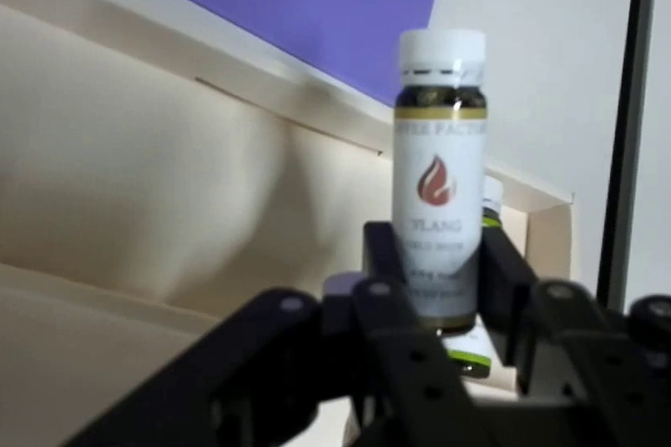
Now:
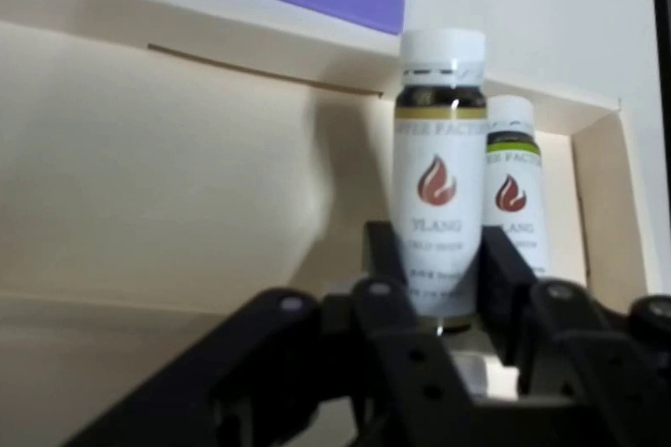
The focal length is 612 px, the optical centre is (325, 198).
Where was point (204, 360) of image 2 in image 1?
on the gripper
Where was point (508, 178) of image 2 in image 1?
hidden
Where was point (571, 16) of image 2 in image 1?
[548, 107]
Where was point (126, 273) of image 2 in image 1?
[145, 272]
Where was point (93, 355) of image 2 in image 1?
[107, 337]
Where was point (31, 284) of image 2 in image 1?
[66, 269]
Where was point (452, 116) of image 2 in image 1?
moved
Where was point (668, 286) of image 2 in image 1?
hidden
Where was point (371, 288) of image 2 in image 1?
on the gripper
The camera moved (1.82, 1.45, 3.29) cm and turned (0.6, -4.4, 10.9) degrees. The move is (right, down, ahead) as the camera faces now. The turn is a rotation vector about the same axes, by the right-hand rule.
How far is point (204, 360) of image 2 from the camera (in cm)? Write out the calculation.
Same point in image 1: it moves with the camera, so can't triangulate
Depth ≈ 10.3 cm
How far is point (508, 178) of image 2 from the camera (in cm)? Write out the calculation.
Same point in image 1: hidden, so can't triangulate
Depth ≈ 20.8 cm
